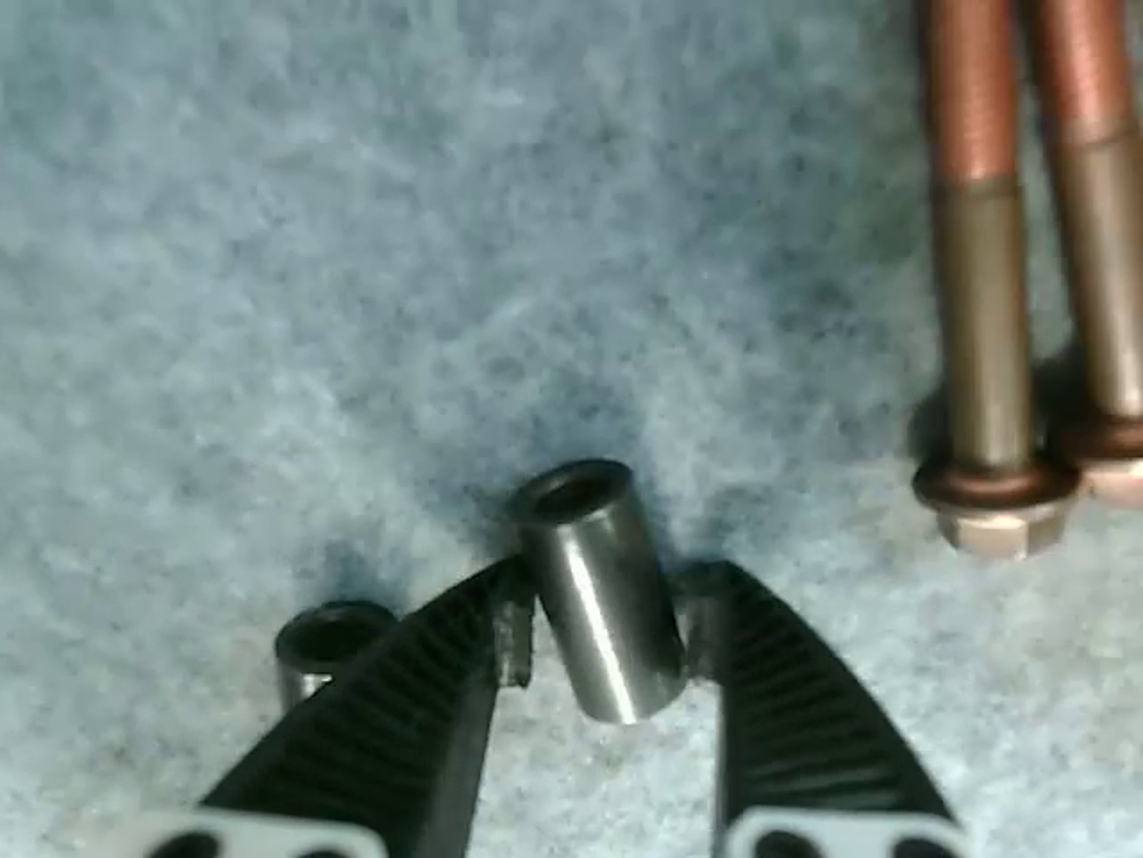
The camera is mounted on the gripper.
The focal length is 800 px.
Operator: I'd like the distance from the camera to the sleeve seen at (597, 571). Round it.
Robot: 4 in
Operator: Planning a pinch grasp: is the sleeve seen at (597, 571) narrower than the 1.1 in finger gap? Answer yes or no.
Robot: yes
